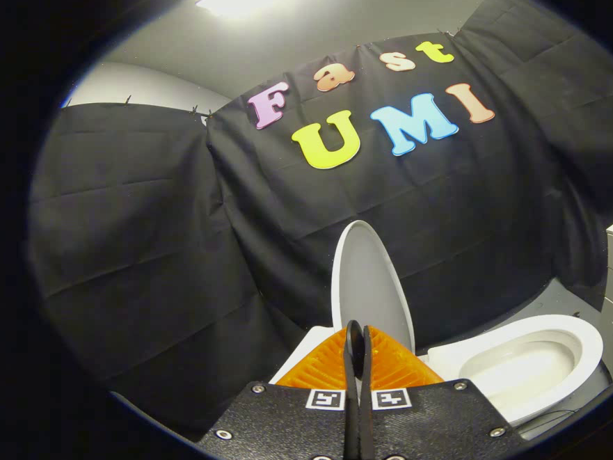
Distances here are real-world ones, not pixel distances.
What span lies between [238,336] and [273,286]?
1.112 ft

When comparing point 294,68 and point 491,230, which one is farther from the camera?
point 294,68

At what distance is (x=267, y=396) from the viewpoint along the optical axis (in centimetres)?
7.0

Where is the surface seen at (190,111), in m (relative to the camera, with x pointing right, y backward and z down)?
(-0.841, -1.187, -0.882)

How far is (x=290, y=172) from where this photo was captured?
1048 mm

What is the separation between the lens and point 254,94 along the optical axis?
3.710 feet

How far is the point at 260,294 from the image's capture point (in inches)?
42.94

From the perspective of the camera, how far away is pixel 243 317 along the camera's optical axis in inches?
37.17

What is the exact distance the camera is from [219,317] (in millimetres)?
860

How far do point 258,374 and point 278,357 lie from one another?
0.157 meters

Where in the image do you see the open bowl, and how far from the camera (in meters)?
[518,371], 0.225 meters

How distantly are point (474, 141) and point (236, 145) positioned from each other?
121.9cm

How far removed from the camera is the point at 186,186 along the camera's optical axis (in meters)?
1.023

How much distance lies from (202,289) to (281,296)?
0.400 meters

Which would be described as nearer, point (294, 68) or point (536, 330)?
point (536, 330)

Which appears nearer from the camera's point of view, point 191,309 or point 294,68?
point 191,309

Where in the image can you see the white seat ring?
(584, 343)

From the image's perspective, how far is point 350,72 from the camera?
948 millimetres

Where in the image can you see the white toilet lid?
(368, 284)

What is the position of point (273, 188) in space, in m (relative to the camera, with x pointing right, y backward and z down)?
(-0.163, -1.080, -0.224)
